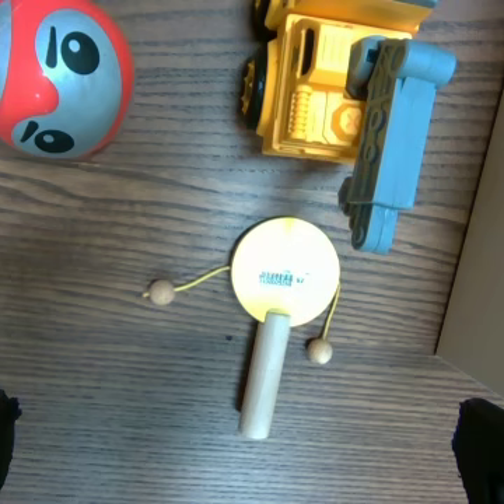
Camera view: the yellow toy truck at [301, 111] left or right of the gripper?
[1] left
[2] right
[2] right
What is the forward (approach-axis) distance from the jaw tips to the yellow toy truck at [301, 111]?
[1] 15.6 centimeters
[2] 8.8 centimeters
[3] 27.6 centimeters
[2] 8.8 centimeters
